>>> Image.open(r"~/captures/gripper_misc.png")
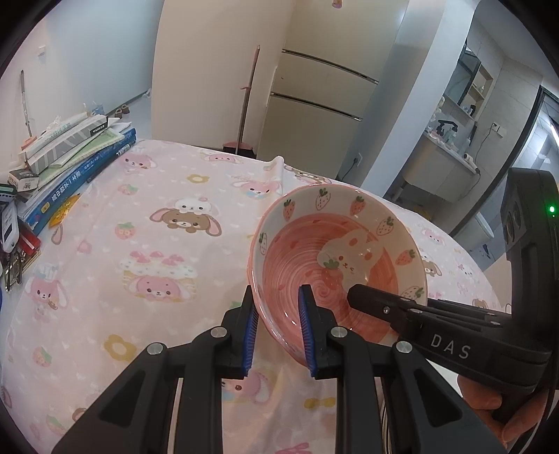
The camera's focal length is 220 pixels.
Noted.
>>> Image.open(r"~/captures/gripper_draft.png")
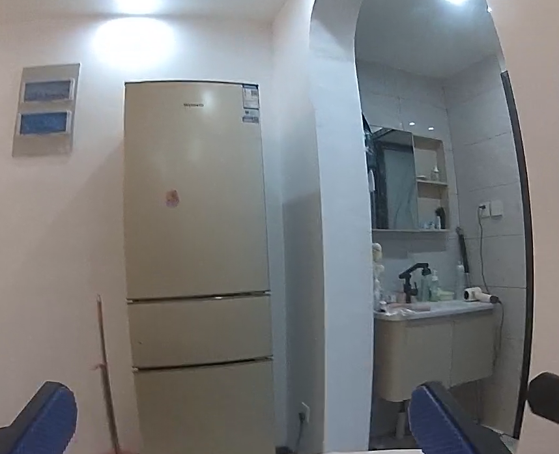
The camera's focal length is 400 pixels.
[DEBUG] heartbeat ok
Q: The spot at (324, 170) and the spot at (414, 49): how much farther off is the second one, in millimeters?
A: In this image, the spot at (414, 49) is behind the spot at (324, 170) by roughly 554 mm.
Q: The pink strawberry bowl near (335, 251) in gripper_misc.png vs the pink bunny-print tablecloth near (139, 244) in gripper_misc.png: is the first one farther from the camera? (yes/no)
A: no
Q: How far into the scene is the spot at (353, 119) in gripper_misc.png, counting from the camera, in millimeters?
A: The range from the camera to the spot at (353, 119) in gripper_misc.png is 991 mm.
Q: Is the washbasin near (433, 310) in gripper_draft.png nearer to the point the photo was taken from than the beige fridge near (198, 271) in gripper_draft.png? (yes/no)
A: no
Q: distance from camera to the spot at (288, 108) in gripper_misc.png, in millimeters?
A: Measured from the camera, the spot at (288, 108) in gripper_misc.png is 958 mm away.
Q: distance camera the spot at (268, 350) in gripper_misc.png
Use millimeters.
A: Along the camera's viewing axis, the spot at (268, 350) in gripper_misc.png is 179 mm out.
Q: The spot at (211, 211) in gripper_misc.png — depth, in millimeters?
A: The spot at (211, 211) in gripper_misc.png has a depth from the camera of 275 mm.
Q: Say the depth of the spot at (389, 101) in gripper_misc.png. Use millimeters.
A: Looking through the camera, the spot at (389, 101) in gripper_misc.png is about 1092 mm away.
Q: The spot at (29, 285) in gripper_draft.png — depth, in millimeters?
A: The depth of the spot at (29, 285) in gripper_draft.png is 1587 mm.
